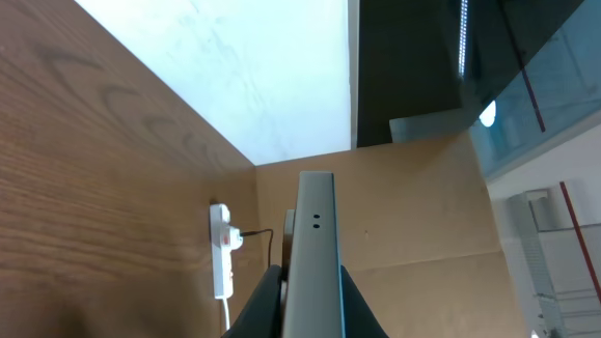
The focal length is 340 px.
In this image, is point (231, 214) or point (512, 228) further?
point (512, 228)

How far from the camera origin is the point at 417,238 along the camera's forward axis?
1.074 meters

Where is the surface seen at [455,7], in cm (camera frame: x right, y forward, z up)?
(28.5, 60.6, 29.8)

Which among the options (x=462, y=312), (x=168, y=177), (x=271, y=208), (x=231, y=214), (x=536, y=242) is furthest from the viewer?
(x=536, y=242)

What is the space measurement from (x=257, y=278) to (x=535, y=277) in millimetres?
2940

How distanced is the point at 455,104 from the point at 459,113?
85mm

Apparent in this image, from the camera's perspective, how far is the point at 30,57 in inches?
14.13

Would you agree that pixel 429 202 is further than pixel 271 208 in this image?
No

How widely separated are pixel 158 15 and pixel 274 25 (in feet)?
0.559

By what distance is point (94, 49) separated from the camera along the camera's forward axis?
0.462 meters

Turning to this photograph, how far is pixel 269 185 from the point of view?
1.226m

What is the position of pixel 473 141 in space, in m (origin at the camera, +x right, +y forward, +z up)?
(0.588, 1.122, 0.093)

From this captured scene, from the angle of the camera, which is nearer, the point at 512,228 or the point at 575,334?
the point at 575,334

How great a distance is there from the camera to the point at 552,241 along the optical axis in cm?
276.6

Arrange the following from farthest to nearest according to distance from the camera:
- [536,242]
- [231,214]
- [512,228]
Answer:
[512,228] → [536,242] → [231,214]

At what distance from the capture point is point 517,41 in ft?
2.409

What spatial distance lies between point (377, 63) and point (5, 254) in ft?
2.299

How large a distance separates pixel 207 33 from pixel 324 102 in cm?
36.2

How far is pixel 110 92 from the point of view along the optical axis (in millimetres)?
485

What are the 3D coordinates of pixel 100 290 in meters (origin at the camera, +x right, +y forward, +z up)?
(-0.240, 0.408, -0.146)

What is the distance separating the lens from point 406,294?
40.93 inches

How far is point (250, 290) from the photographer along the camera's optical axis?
98.4 centimetres

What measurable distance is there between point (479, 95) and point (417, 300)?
2.110 feet
